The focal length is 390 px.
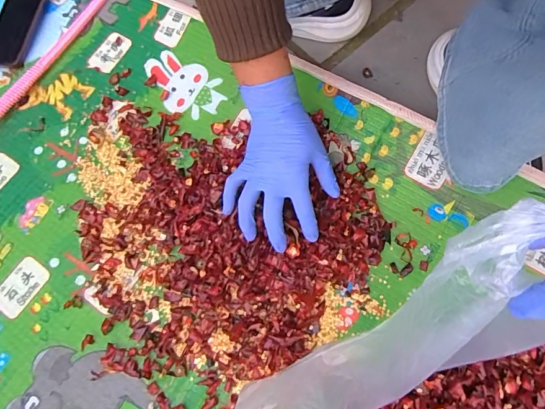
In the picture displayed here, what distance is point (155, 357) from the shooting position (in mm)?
467

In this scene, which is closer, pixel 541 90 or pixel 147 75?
pixel 541 90

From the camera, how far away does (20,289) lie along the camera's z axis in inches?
20.82

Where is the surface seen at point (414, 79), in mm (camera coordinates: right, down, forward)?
(208, -184, 538)

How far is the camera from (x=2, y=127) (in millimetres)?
610

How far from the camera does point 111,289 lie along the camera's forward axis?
0.51m

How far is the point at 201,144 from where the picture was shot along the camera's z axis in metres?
0.55

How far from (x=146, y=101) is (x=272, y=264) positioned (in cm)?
31.4

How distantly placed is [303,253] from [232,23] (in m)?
0.26

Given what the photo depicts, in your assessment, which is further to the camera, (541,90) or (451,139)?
(451,139)

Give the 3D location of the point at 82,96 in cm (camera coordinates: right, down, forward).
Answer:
(-28.3, -16.5, 61.0)

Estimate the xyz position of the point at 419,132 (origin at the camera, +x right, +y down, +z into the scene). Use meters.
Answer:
(0.182, -0.089, 0.457)

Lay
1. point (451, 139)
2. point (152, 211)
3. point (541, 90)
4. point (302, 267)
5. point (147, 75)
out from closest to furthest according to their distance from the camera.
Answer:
point (541, 90), point (451, 139), point (302, 267), point (152, 211), point (147, 75)

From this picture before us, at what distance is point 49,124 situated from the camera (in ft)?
1.98

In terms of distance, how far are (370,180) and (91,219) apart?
0.37m

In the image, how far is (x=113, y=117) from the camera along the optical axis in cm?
58.7

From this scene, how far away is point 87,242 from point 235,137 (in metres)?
0.23

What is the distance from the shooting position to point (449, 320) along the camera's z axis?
272 mm

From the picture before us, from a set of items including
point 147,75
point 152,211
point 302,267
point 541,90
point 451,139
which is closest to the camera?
point 541,90

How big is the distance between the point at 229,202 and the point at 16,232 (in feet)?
1.00

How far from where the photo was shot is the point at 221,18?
1.172 ft

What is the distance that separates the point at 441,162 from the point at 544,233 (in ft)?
0.90
